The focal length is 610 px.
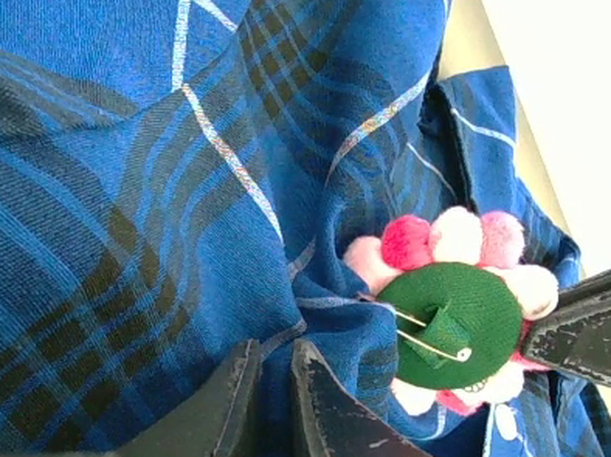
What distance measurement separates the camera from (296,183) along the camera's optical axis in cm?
17.4

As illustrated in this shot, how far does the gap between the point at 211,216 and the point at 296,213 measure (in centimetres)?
3.7

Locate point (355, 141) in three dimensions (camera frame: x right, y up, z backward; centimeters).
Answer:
(1.4, 2.5, -17.9)

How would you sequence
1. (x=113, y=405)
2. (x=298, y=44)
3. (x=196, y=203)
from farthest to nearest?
(x=298, y=44) → (x=196, y=203) → (x=113, y=405)

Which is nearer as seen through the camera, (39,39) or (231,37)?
(39,39)

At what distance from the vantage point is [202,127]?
0.14 meters

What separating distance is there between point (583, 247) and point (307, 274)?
1.325 ft

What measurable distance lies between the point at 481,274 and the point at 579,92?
1.085 feet

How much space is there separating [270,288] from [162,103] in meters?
0.05

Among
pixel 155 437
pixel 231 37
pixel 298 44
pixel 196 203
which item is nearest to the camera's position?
pixel 155 437

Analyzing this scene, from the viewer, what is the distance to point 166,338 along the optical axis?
0.377ft

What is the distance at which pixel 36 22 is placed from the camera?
11.0cm

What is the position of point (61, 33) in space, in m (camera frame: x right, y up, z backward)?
(-0.046, 0.037, -0.113)

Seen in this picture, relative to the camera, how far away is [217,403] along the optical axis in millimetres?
99

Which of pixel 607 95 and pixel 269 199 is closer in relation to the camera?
pixel 269 199

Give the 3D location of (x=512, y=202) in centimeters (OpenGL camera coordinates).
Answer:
(9.4, 1.1, -28.3)

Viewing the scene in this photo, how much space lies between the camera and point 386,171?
0.624 ft

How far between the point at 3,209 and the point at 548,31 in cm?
42.4

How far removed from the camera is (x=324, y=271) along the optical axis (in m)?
0.16

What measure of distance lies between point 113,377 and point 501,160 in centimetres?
22.1

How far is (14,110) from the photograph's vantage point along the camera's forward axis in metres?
0.09

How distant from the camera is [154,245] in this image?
0.11m

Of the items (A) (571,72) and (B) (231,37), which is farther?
(A) (571,72)
